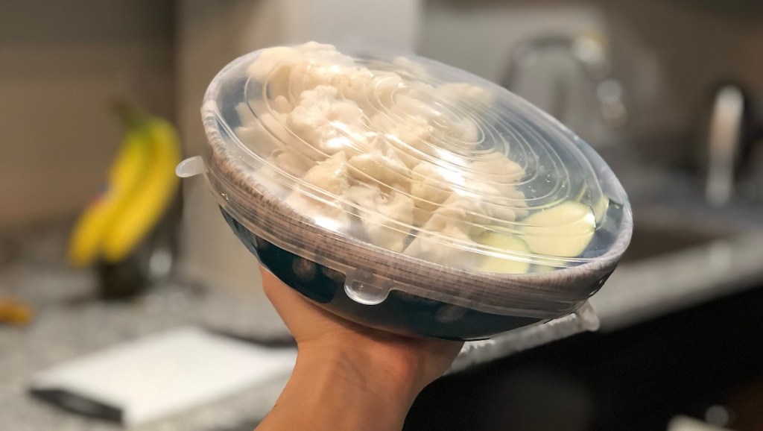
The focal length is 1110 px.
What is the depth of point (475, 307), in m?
0.547
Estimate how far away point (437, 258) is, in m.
0.541
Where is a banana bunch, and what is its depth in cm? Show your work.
Pixel: (129, 192)
Edge pixels: (85, 265), (165, 120)
Apparent size = √((165 − 85)² + (265 − 120)²) = 166 px
Real size ≈ 16.2 cm
Depth = focal length × real size / apparent size = 1110 × 16.2 / 166 = 108.3 cm
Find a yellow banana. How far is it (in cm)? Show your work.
Pixel: (147, 193)
Edge pixels: (115, 262), (173, 127)
Apparent size = √((173 − 115)² + (262 − 127)²) = 147 px
Real size ≈ 14.3 cm
Depth = focal length × real size / apparent size = 1110 × 14.3 / 147 = 108.0 cm
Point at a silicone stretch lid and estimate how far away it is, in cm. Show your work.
Pixel: (410, 174)
Edge pixels: (202, 109), (627, 241)
Apparent size = √((627 − 202)² + (241 − 109)²) = 445 px
Real size ≈ 22.9 cm
Depth = focal length × real size / apparent size = 1110 × 22.9 / 445 = 57.1 cm
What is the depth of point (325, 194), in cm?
54.5
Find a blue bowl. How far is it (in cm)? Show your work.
Pixel: (381, 313)
Edge pixels: (225, 219), (541, 320)
Apparent size = √((541 − 225)² + (320 − 219)²) = 332 px
Real size ≈ 16.7 cm
Depth = focal length × real size / apparent size = 1110 × 16.7 / 332 = 55.8 cm
